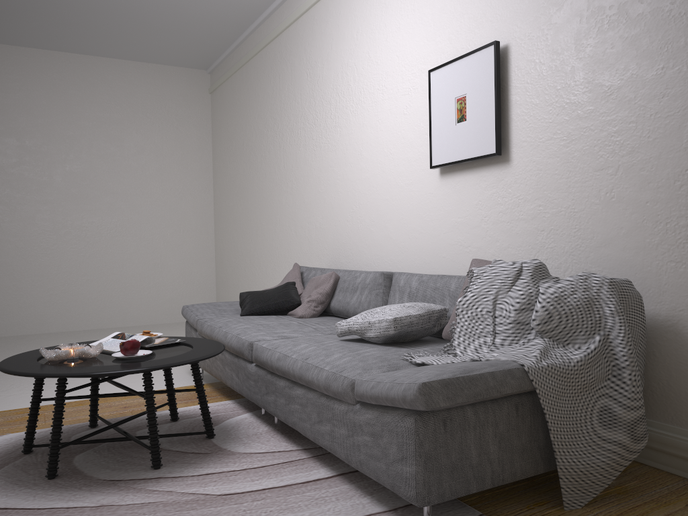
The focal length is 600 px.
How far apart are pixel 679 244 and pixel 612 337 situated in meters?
0.46

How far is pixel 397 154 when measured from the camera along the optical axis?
12.9 feet

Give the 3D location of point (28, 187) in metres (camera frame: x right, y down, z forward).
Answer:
(-3.80, -0.80, 6.67)

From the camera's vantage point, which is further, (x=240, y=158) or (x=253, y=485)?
(x=240, y=158)

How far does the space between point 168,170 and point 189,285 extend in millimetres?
1465

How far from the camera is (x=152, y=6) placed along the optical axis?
18.4 ft

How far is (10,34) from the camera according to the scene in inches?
246

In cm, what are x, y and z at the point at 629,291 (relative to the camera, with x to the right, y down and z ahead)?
(99, 12, 224)

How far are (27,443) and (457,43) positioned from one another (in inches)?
116

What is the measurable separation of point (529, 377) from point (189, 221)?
6.33 m

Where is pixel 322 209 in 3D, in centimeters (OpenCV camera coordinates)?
(-38, -40, 493)

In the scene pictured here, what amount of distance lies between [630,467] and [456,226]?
155cm

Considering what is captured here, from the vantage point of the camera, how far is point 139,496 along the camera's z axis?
2152mm

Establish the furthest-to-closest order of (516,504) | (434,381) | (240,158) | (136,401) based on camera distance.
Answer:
(240,158), (136,401), (516,504), (434,381)

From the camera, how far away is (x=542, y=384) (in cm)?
196

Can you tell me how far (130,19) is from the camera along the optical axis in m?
5.93

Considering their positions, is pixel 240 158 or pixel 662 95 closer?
pixel 662 95

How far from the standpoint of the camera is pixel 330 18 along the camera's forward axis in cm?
469

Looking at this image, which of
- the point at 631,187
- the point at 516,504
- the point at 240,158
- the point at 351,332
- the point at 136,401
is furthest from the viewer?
the point at 240,158

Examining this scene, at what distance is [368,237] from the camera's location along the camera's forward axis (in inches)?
168

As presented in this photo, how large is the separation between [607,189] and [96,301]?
6.22 m

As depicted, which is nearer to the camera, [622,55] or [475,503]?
[475,503]

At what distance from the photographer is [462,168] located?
3345 millimetres
